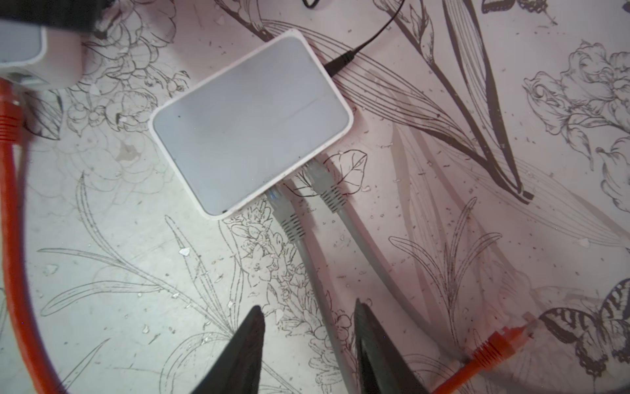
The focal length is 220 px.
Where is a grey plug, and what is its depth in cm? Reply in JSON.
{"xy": [284, 212], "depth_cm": 13.7}
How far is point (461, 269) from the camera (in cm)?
15.5
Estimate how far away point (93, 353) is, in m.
0.128
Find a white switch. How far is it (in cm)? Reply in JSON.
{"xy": [250, 119], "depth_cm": 12.8}
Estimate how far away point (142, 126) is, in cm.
14.3
